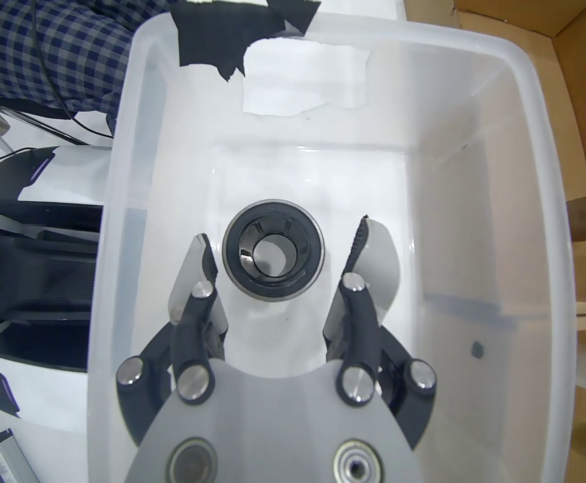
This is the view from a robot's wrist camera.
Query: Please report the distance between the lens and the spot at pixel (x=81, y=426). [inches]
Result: I'd say 14.1 inches.
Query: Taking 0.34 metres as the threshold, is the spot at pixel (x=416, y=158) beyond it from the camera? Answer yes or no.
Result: no
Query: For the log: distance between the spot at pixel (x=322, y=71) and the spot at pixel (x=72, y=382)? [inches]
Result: Just about 23.6 inches.
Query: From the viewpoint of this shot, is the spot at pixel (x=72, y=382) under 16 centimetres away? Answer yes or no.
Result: no
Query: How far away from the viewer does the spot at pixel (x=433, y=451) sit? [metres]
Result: I'd say 0.141 metres.
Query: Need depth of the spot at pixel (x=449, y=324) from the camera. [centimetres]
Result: It's about 14.3 centimetres away.
